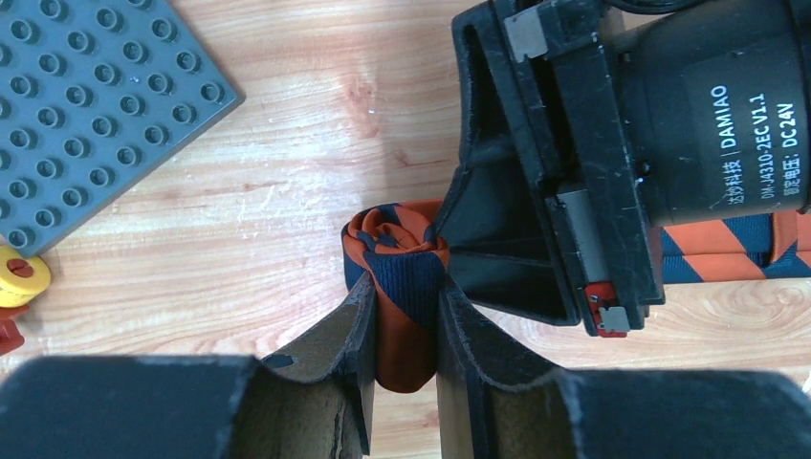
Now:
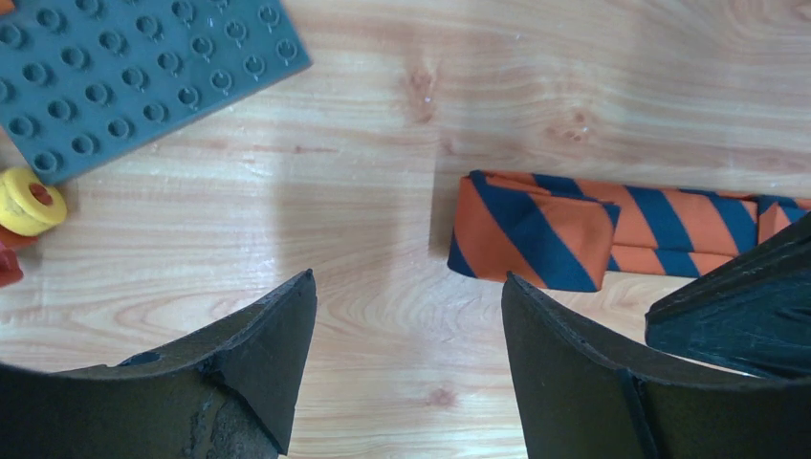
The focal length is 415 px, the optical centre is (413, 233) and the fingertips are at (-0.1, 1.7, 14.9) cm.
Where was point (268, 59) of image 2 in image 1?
[195, 106]
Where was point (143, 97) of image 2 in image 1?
[88, 164]
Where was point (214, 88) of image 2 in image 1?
[149, 144]
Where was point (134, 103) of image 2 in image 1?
[81, 171]
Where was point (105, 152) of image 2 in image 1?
[67, 221]
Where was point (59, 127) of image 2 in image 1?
[24, 205]
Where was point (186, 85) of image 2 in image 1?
[122, 146]
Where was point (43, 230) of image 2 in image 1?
[29, 300]
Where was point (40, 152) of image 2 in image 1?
[12, 230]
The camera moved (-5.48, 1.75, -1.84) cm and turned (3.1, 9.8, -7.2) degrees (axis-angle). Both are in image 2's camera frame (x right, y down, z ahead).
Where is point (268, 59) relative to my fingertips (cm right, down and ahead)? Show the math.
Match in image 1: (195, 106)
Lens distortion: small
Without the rotation = (195, 106) rotated by (-3.1, -9.8, 7.2) degrees = (119, 84)
Parallax in x = 119 - 268 = -149 px
Pixels from centre = 119 - 413 = -294 px
Depth = (focal length · move right - pixels from centre · move ahead) / parallax = (415 · (-5.48) - (-294) · (-1.84)) / (-149) = (-2274.2 - 540.96) / (-149) = -2815.16 / (-149) = 18.9 cm
Right of the camera = (x - centre x) · depth / focal length = (268 - 413) · 18.9 / 415 = -6.6 cm
Down from the camera = (y - centre y) · depth / focal length = (59 - 233) · 18.9 / 415 = -7.9 cm
Offset = (right, down, depth) - fingertips = (-6.6, -7.9, 18.9) - (-0.1, 1.7, 14.9) = (-6.5, -9.6, 4.0) cm
Between the fingers? no
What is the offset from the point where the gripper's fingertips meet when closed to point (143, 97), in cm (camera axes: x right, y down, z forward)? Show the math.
Match in image 1: (88, 164)
Lens distortion: small
Without the rotation = (88, 164) rotated by (-3.1, -9.8, 7.2) degrees = (-28, 126)
Parallax in x = -28 - 143 = -171 px
Pixels from centre = -28 - 413 = -441 px
Depth = (focal length · move right - pixels from centre · move ahead) / parallax = (415 · (-5.48) - (-441) · (-1.84)) / (-171) = (-2274.2 - 811.44) / (-171) = -3085.64 / (-171) = 18.0 cm
Right of the camera = (x - centre x) · depth / focal length = (143 - 413) · 18.0 / 415 = -11.7 cm
Down from the camera = (y - centre y) · depth / focal length = (97 - 233) · 18.0 / 415 = -5.9 cm
Offset = (right, down, depth) - fingertips = (-11.7, -5.9, 18.0) - (-0.1, 1.7, 14.9) = (-11.6, -7.6, 3.1) cm
Between the fingers? no
